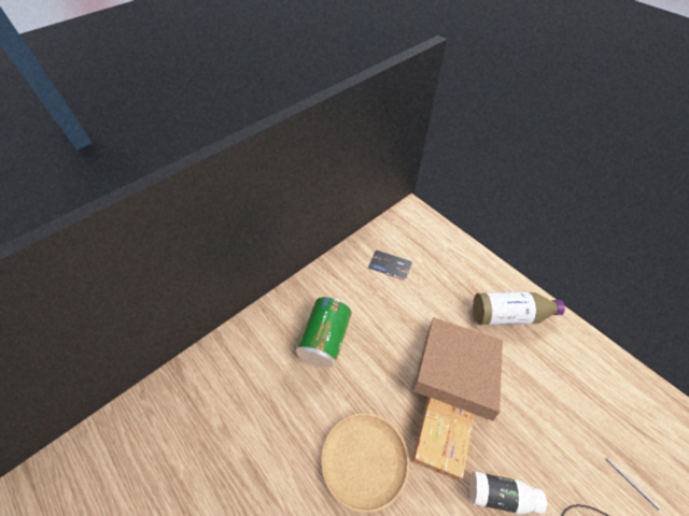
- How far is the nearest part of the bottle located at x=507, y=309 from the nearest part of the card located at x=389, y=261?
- 13.9 centimeters
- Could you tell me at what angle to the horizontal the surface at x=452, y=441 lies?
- 0°
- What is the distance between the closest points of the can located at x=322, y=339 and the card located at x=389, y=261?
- 12.6 centimeters
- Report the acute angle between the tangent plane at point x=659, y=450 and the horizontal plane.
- 0°
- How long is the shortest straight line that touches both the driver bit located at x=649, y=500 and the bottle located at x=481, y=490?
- 13.2 centimeters
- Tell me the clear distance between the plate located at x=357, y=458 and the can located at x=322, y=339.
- 8.6 centimeters
